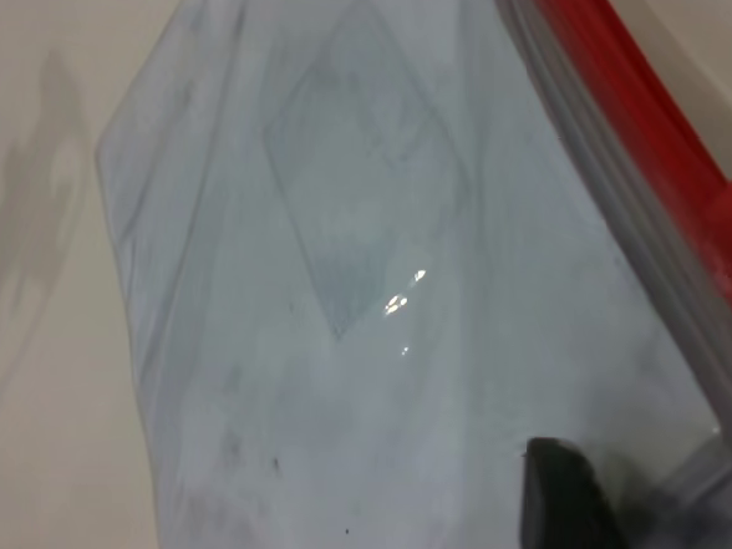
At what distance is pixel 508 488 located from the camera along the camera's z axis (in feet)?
0.56

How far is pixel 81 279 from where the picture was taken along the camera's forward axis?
0.38 m

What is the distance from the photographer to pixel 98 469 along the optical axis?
0.34 metres

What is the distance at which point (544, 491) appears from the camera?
4.22 inches

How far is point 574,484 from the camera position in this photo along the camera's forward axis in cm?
11.0

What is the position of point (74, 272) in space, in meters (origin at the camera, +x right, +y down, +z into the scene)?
(-0.149, -0.001, 0.387)

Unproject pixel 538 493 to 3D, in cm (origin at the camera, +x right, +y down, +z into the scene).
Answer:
(2.4, 3.1, 10.8)

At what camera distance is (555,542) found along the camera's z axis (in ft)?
0.31

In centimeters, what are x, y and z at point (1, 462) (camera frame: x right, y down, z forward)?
(-20.2, 10.5, 42.1)

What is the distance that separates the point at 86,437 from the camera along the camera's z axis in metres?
0.35

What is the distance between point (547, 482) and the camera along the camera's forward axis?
11.0 cm

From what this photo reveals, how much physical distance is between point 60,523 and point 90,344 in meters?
0.09

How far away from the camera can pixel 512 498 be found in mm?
169
